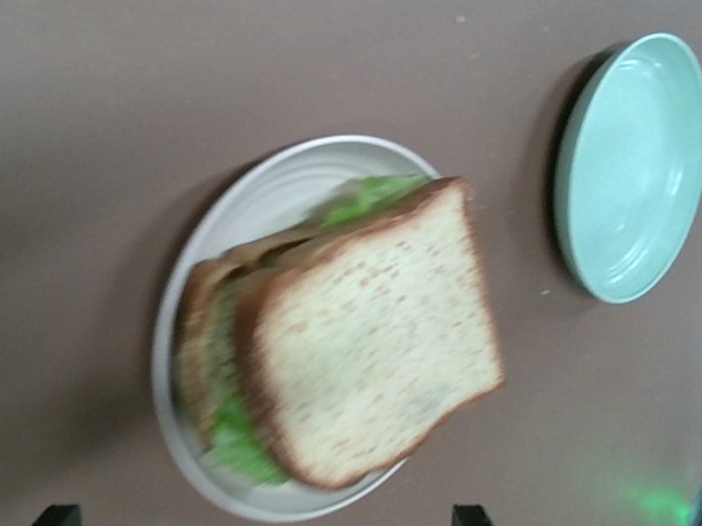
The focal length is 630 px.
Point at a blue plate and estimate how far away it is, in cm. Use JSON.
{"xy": [635, 141], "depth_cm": 49.3}
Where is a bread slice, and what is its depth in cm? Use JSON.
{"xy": [365, 338], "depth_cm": 27.6}
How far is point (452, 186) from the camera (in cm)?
28.9
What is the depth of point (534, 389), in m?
0.490
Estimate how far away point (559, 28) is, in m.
0.419
